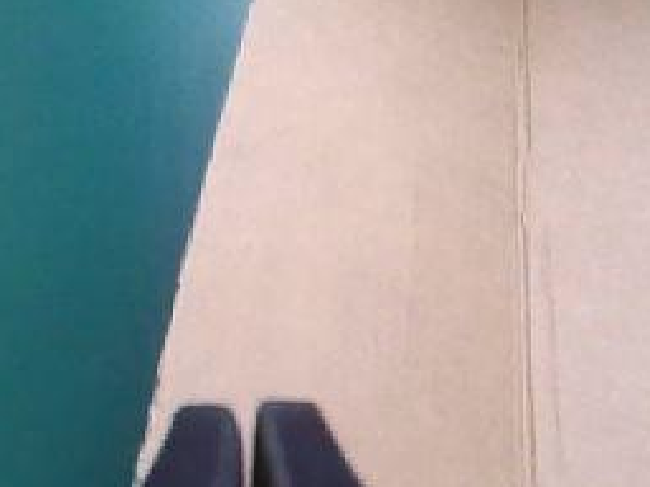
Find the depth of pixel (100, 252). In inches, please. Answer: about 15.8 inches
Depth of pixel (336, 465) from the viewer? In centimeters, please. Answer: about 10.4 centimeters
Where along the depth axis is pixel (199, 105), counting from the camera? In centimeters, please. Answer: about 45.7 centimeters
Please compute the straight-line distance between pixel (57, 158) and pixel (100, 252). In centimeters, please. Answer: about 5.3 centimeters
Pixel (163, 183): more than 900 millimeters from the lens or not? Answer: no
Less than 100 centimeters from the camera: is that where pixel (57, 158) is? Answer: yes
